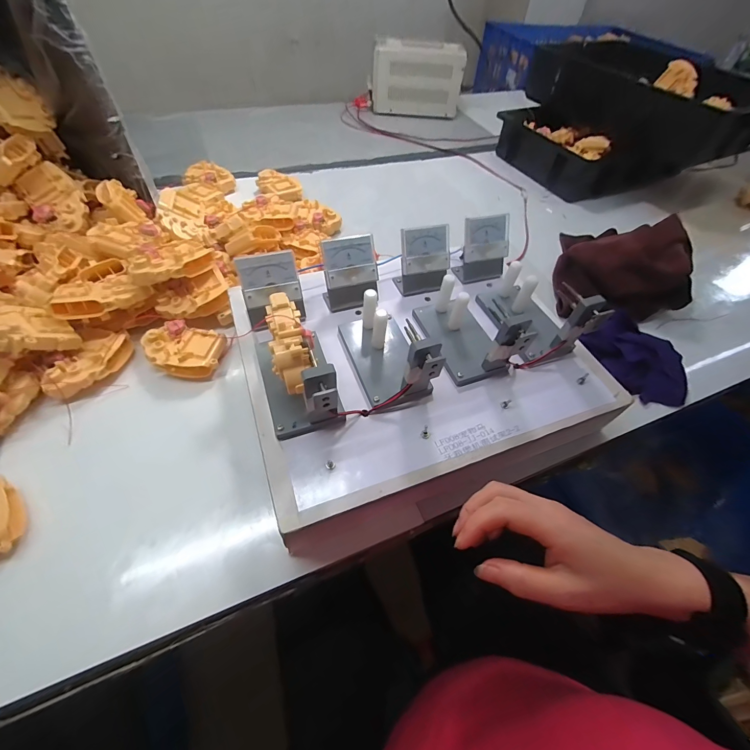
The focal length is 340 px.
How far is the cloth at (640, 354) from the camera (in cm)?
50.6
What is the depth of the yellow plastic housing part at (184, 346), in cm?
44.5
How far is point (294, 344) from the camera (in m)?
0.302
